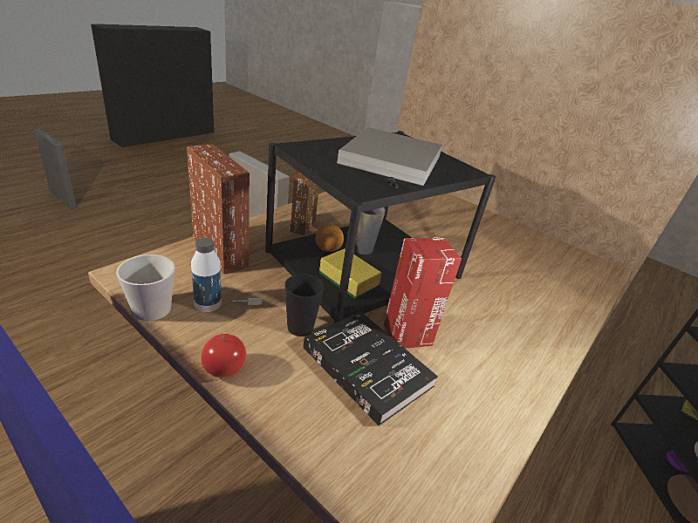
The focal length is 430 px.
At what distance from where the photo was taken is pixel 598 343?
7.055 ft

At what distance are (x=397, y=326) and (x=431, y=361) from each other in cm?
8.8

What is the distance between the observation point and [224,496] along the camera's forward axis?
1299mm

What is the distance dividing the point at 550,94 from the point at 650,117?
0.239 m

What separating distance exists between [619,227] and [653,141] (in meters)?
0.225

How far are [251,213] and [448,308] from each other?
5.794 feet

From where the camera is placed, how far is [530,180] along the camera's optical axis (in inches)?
49.05

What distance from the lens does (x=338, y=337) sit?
75.4 centimetres

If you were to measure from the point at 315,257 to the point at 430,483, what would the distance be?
529 millimetres

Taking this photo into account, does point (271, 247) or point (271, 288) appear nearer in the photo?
point (271, 288)

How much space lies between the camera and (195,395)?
1.582 meters

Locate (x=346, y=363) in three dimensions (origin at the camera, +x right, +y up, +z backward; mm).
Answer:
(-4, -167, -707)

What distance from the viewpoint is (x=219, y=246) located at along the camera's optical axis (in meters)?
0.879

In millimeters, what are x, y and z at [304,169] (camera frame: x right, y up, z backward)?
(-80, 167, -783)

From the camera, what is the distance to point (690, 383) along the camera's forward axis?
1.465 meters

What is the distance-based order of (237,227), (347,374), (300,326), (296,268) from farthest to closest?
(296,268), (237,227), (300,326), (347,374)

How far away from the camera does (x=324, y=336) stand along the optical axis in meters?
0.751

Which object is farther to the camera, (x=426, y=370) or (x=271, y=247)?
(x=271, y=247)

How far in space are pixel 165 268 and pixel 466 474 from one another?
59.7 cm

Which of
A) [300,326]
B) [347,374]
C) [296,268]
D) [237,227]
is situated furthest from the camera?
[296,268]

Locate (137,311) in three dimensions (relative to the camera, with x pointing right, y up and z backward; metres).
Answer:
(-0.366, -0.087, -0.745)

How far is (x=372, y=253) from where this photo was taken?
1.017 meters
